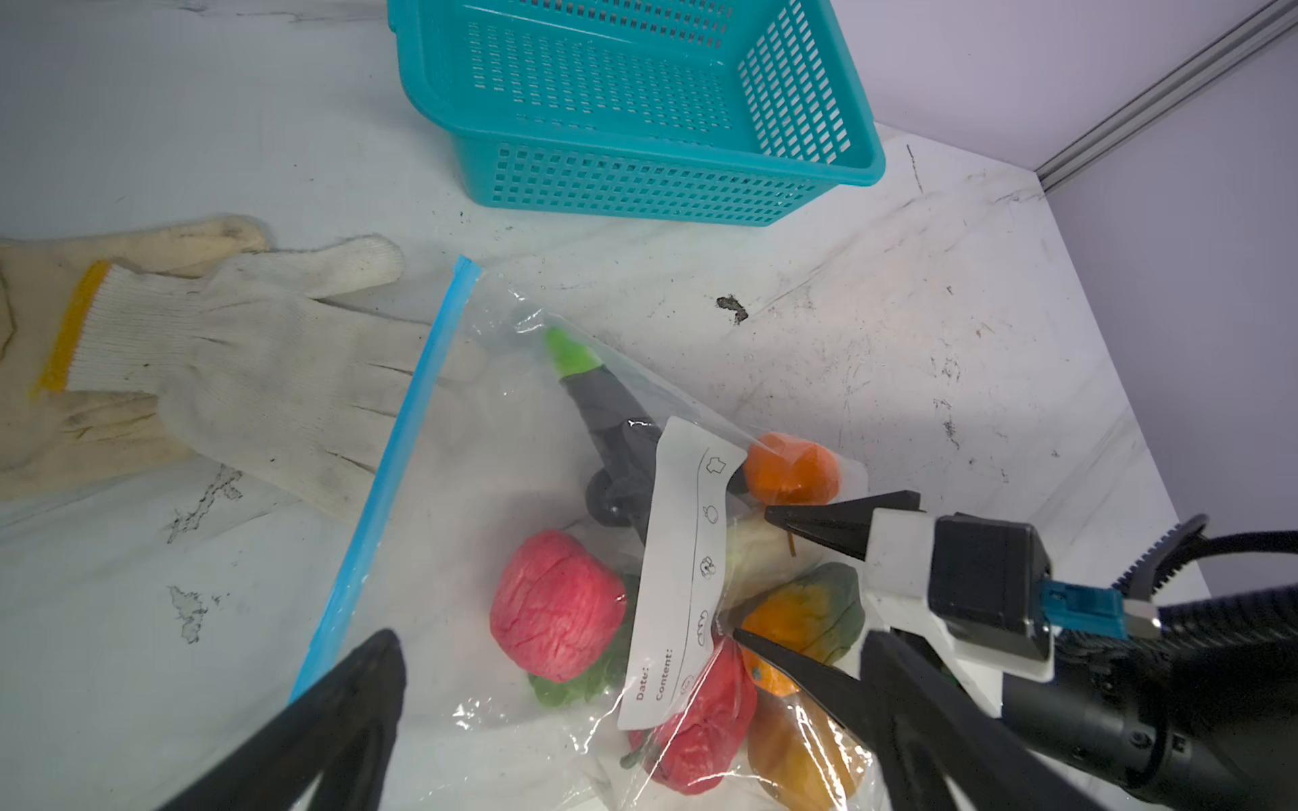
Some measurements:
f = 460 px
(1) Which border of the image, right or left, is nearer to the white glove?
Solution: left
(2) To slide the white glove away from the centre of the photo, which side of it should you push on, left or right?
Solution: right
